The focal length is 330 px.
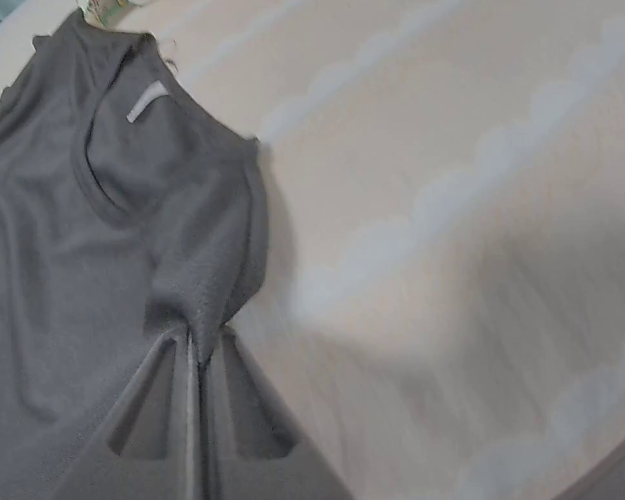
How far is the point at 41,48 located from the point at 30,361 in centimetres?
28.5

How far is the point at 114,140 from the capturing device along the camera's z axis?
17.0cm

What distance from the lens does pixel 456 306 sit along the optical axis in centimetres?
10.8

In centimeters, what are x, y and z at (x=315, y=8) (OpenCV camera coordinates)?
(1.1, -13.8, 16.8)

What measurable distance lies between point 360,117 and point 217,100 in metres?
0.081

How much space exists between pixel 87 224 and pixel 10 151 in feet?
0.541

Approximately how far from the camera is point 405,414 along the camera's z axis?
0.103 meters

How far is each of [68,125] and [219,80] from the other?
0.425 feet

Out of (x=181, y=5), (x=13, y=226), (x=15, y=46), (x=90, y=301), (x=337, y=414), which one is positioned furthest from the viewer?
(x=15, y=46)

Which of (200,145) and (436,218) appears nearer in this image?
(436,218)

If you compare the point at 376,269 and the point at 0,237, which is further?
the point at 0,237

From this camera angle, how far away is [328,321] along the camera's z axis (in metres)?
0.117

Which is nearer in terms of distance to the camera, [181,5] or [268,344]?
[268,344]

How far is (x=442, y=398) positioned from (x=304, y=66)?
0.493 feet

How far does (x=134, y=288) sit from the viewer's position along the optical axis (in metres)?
0.131

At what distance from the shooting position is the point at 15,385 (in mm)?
126

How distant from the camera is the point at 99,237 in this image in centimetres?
14.9

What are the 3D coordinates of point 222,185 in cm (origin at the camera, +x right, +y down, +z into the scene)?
(-3.3, -2.4, 12.2)

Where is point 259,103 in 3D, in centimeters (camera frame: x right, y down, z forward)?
(-2.4, -7.2, 15.6)

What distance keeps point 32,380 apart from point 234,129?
162 millimetres

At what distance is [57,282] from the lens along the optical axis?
0.480 ft

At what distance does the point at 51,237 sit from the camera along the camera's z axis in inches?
6.21

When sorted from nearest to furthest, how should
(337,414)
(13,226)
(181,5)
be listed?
(337,414)
(13,226)
(181,5)
